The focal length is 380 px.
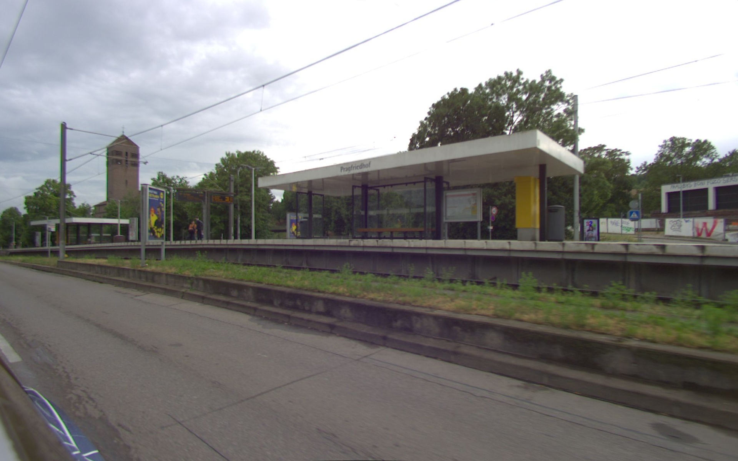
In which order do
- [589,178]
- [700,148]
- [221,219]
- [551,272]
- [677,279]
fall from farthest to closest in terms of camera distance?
1. [700,148]
2. [221,219]
3. [589,178]
4. [551,272]
5. [677,279]

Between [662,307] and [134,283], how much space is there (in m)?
12.3

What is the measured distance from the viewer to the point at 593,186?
1277 inches

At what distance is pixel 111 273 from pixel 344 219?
191 ft

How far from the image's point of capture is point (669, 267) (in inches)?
315

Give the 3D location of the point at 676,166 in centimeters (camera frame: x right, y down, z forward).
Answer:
(6413, -1246, 7861)

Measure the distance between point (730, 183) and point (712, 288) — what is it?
5957 centimetres

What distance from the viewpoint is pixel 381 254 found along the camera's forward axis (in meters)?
12.8

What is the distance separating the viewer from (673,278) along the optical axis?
7950mm

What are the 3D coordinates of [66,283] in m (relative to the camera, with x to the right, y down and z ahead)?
(-10.45, 1.85, 13.50)

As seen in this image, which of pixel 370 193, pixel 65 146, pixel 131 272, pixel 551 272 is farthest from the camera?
pixel 65 146

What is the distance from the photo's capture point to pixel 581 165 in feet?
42.1

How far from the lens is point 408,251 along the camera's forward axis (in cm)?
1145

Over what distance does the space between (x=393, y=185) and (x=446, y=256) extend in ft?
16.3

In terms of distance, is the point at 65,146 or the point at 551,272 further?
the point at 65,146

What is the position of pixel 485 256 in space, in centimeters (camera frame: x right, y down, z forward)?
(334, 71, 1049)

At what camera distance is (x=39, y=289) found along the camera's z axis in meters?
11.7

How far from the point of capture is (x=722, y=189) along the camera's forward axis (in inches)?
2061

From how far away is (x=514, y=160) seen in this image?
37.1 ft

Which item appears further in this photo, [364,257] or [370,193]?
[370,193]

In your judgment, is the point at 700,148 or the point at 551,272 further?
the point at 700,148

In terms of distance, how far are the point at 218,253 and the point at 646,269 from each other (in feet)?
58.2

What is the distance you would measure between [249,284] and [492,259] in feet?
20.9
